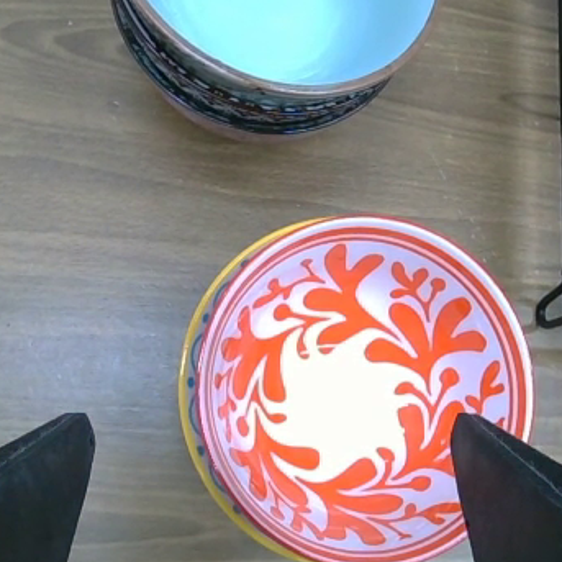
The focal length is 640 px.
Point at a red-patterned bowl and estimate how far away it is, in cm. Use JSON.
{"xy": [361, 331], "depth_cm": 25.2}
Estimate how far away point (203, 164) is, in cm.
29.1
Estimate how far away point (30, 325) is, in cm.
26.9
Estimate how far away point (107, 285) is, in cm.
27.6
